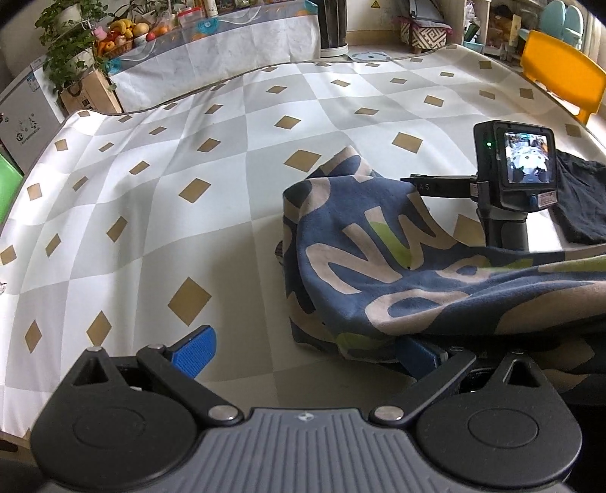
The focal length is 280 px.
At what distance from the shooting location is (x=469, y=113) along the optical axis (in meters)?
0.478

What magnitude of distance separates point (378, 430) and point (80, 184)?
741 millimetres

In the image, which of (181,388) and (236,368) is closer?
(181,388)

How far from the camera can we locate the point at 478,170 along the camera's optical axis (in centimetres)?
20.2

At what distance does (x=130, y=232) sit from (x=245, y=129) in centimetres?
31.7

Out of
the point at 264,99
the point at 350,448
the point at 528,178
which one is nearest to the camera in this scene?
the point at 350,448

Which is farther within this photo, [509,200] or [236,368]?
[236,368]

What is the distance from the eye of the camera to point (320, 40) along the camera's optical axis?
1.301m

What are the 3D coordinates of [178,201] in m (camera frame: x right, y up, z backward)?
(-0.193, 0.095, -0.395)

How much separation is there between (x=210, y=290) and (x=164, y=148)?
458 mm

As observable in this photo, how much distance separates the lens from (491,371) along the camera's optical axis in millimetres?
80

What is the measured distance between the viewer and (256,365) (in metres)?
0.254

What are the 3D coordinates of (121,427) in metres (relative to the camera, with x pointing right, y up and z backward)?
(-0.043, -0.038, -0.047)

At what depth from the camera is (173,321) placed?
0.287 metres

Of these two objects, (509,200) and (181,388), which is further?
(509,200)

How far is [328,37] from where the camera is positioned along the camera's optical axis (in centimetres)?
129.7

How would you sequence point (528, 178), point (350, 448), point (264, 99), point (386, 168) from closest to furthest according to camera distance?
point (350, 448), point (528, 178), point (386, 168), point (264, 99)

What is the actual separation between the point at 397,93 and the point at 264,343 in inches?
25.84

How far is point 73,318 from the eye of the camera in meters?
0.321

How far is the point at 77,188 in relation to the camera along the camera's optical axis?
48.6 cm

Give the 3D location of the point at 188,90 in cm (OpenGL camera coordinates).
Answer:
(-68.2, 101.3, -132.9)

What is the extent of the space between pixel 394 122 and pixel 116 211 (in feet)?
1.828

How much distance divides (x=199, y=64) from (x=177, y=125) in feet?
3.242
